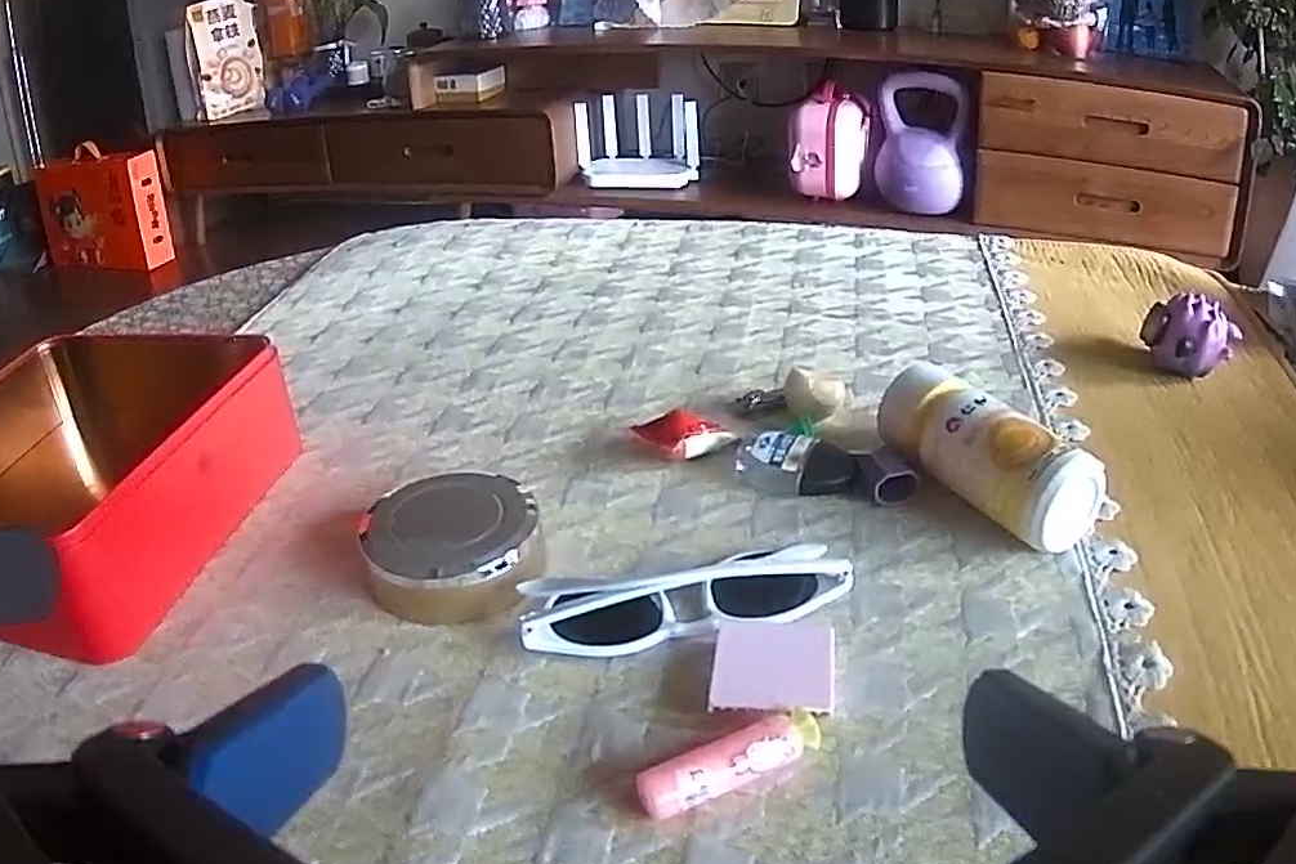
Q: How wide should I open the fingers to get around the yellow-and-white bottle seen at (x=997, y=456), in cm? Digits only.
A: 4.5
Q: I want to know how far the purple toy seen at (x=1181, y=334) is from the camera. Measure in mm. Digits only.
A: 491
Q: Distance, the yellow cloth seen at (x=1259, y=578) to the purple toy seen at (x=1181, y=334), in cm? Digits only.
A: 18.5
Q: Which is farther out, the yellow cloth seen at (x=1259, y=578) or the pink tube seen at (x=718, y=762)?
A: yellow cloth
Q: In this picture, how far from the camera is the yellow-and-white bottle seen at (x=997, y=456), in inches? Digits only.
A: 15.0
